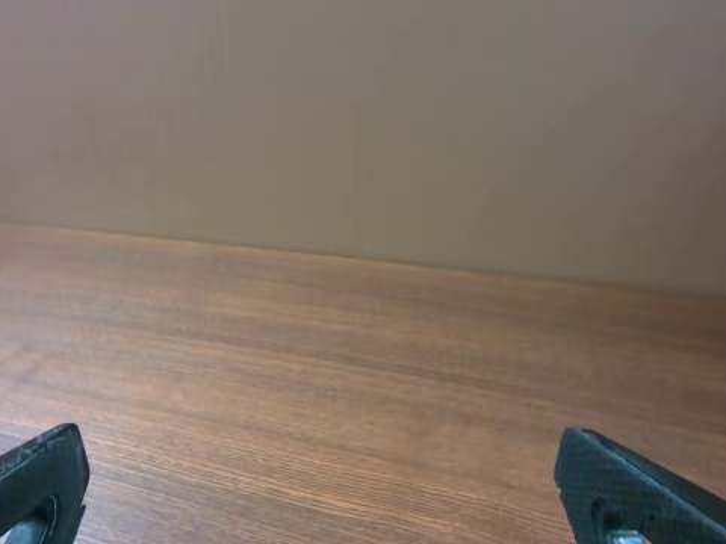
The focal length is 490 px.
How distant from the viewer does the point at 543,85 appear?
0.505 meters

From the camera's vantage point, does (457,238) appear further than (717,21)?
Yes

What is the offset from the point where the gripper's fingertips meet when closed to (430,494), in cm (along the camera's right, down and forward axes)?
(4.8, 10.5, 21.5)

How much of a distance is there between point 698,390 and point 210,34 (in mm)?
589

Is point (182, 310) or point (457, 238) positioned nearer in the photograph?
point (182, 310)

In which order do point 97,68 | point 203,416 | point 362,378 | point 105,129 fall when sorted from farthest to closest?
point 105,129
point 97,68
point 362,378
point 203,416

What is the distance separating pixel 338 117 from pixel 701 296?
44.8cm

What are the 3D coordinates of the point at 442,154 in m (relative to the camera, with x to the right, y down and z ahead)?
(0.088, -0.132, 0.558)

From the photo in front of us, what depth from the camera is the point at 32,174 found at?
2.260 ft

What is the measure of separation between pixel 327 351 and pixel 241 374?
0.262 ft

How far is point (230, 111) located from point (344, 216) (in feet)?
0.618

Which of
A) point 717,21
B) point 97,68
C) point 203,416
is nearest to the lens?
point 203,416

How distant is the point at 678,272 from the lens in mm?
565

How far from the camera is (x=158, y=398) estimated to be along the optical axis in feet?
1.245

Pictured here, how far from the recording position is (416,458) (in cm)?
33.6

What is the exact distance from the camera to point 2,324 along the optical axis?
0.468m

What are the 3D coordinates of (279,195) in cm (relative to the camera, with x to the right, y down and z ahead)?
(-10.8, -9.8, 62.4)

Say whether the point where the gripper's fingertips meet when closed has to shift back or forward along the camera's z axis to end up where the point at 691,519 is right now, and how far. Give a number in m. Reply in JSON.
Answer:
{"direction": "back", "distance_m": 0.029}

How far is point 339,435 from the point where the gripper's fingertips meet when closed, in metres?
0.271

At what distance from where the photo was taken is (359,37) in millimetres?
516

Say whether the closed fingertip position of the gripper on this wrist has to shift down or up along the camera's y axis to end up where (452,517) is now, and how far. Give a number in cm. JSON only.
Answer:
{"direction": "down", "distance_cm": 11.2}

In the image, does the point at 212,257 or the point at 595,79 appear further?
the point at 212,257

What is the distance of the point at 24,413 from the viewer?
358 mm

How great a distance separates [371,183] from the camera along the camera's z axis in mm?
591

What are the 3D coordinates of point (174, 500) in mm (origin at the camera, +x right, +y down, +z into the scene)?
(-117, 142, 296)

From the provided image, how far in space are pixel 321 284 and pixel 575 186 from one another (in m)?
0.299

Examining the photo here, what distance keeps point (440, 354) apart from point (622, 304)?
9.00 inches
